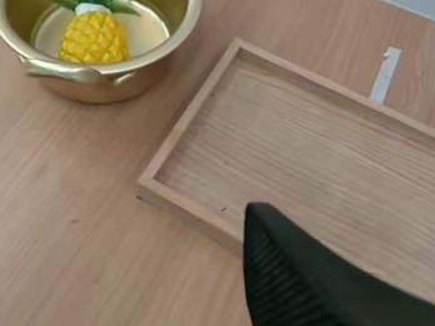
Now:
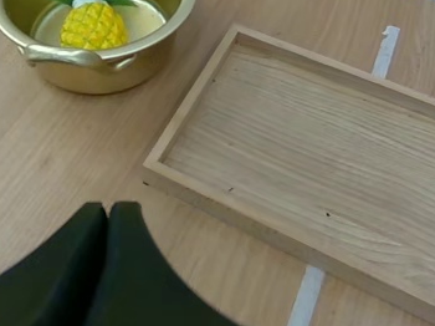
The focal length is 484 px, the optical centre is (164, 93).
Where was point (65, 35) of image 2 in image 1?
[66, 44]
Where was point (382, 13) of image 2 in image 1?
[384, 33]
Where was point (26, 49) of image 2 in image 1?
[27, 60]
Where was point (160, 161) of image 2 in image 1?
[155, 178]
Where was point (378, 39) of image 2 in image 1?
[378, 60]
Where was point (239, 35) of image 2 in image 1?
[241, 50]
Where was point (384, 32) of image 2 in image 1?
[385, 54]
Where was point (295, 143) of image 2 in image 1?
[289, 165]
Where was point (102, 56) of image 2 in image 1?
[102, 71]
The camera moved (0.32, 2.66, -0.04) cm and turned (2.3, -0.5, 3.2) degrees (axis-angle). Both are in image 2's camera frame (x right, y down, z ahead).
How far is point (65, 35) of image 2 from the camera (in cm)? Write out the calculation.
In image 1: (66, 44)
Lens distortion: small
Corrected for the turn = (66, 44) rotated by (-2.3, 0.5, -3.2) degrees = (69, 69)
Disparity in y = 69 - 35 = 34 px
Pixels from centre = 69 - 93 = -24 px
Depth = (focal length * move down - pixels from centre * move ahead) / disparity = (484 * 2.66 - (-24) * (-0.04)) / 34 = (1287.44 - 0.96) / 34 = 1286.48 / 34 = 37.8 cm
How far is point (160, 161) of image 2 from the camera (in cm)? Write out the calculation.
In image 1: (155, 178)
Lens distortion: small
Corrected for the turn = (155, 178) rotated by (-2.3, 0.5, -3.2) degrees = (165, 198)
Disparity in y = 198 - 161 = 37 px
Pixels from centre = 198 - 93 = 105 px
Depth = (focal length * move down - pixels from centre * move ahead) / disparity = (484 * 2.66 - 105 * (-0.04)) / 37 = (1287.44 - (-4.2)) / 37 = 1291.64 / 37 = 34.9 cm
